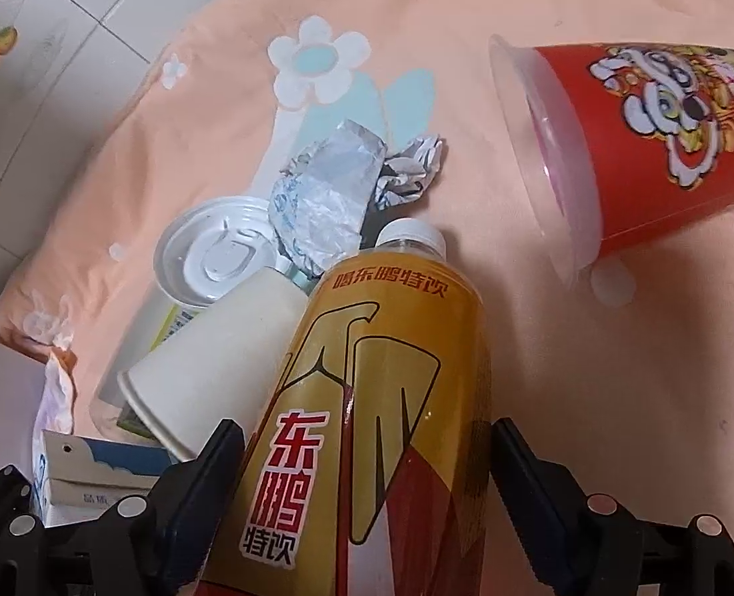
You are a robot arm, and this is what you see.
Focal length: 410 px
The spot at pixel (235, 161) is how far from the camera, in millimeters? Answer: approximately 374 mm
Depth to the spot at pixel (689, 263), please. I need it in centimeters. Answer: approximately 12.0 cm
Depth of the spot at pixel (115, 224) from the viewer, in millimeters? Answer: approximately 407 mm
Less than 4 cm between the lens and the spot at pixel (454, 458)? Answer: no
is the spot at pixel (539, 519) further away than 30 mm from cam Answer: yes
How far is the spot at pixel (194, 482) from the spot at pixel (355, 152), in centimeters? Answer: approximately 15.1 cm
